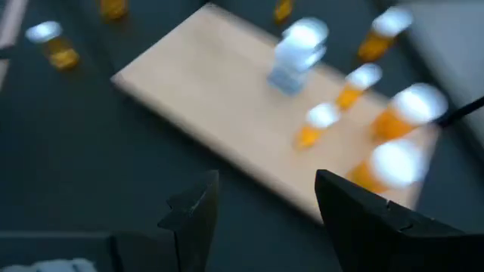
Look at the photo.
To grab the small amber bottle @ (x=44, y=34) from the side while staying clear of the white cap @ (x=365, y=75), approach from its left or right side, camera's view? left
If the small amber bottle @ (x=44, y=34) slid into the white cap @ (x=365, y=75), which way would the white cap @ (x=365, y=75) get knocked from the camera's view, right or left? right
